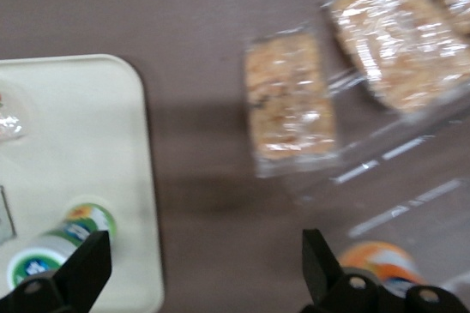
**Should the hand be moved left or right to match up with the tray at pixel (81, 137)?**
left

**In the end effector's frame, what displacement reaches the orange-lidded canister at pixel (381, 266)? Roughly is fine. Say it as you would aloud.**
right: ten centimetres, down: four centimetres, forward: four centimetres

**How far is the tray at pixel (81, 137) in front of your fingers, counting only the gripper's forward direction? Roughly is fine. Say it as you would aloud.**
sixteen centimetres

